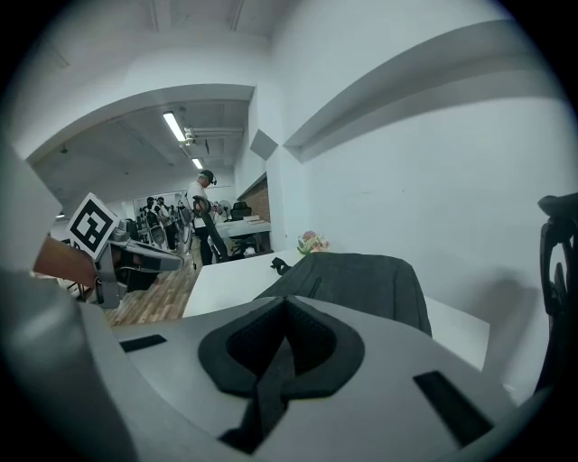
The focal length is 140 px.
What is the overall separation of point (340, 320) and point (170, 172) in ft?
20.756

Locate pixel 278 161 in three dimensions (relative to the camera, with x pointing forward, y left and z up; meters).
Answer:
(1.001, 0.081, 0.527)

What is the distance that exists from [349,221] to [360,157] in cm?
33.5

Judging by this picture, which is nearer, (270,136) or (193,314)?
(193,314)

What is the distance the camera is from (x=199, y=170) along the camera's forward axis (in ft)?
14.358

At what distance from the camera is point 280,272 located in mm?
472

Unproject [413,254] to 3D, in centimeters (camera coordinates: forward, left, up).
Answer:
(42.1, -48.7, -9.8)

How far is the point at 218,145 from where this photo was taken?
346.0 centimetres

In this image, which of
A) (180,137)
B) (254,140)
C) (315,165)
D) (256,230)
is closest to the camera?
(315,165)

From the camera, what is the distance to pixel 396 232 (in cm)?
47.8

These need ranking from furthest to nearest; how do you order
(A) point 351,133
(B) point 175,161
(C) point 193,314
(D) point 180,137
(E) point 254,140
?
1. (B) point 175,161
2. (D) point 180,137
3. (E) point 254,140
4. (A) point 351,133
5. (C) point 193,314

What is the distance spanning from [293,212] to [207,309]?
0.869 meters

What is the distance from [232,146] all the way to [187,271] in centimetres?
360.9

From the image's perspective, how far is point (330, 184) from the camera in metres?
0.789

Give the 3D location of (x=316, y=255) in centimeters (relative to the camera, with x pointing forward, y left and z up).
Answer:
(40.3, -8.3, -8.1)

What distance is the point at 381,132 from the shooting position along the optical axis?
0.440m

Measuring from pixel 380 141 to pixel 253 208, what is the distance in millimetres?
2785

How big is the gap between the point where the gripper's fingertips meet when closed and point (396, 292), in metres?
0.241

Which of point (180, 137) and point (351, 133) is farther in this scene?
point (180, 137)

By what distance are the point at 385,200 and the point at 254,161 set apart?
203.5cm

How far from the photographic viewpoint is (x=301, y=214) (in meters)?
1.082

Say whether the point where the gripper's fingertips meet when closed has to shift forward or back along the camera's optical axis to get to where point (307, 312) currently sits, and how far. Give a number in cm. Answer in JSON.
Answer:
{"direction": "back", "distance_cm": 2.6}

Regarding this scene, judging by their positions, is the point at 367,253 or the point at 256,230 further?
the point at 256,230

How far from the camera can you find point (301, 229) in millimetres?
1099

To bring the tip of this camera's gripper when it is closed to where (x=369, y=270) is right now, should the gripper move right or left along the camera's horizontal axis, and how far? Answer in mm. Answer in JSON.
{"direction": "right", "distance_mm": 199}

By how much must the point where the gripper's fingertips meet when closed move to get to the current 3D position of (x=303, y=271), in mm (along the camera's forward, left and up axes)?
(254, -48, -62)

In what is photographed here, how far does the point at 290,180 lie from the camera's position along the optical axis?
1.018 meters
